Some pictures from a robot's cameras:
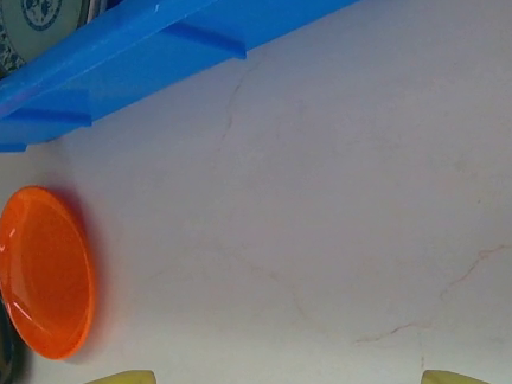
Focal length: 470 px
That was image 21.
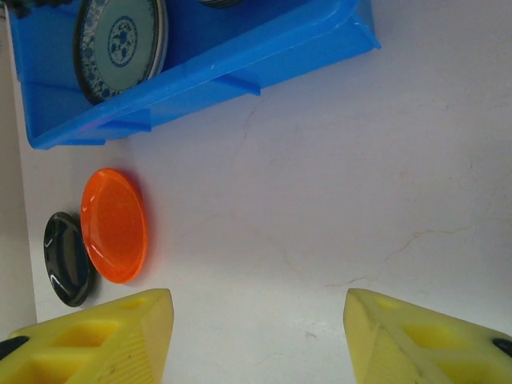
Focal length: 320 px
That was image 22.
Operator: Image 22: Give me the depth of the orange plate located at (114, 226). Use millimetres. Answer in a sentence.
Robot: Looking through the camera, the orange plate located at (114, 226) is about 418mm away.
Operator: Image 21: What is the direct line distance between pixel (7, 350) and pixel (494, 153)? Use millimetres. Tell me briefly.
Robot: Taking depth into account, pixel (7, 350) and pixel (494, 153) are 469mm apart.
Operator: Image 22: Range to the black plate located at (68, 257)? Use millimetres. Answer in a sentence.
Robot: The camera is separated from the black plate located at (68, 257) by 497mm.
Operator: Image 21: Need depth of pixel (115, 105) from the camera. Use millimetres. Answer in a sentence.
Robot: From the look of it, pixel (115, 105) is 332mm from the camera.
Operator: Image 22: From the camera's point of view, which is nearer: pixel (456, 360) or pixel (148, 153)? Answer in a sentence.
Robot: The nearer to the camera, of pixel (456, 360) and pixel (148, 153), is pixel (456, 360).
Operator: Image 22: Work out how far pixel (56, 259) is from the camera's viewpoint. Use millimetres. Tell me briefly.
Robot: The picture puts pixel (56, 259) at a depth of 512mm.
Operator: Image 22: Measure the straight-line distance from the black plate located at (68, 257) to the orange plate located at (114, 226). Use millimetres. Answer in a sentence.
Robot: The Euclidean distance from the black plate located at (68, 257) to the orange plate located at (114, 226) measures 148mm.
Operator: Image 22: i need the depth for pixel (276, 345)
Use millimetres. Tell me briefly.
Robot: The picture puts pixel (276, 345) at a depth of 288mm.
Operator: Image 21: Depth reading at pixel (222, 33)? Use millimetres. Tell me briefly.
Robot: Along the camera's viewing axis, pixel (222, 33) is 234mm out.
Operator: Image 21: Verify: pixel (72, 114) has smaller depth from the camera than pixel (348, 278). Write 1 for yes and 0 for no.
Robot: 0
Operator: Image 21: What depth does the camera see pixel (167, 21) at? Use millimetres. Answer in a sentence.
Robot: Seen from the camera, pixel (167, 21) lies at a depth of 186mm.
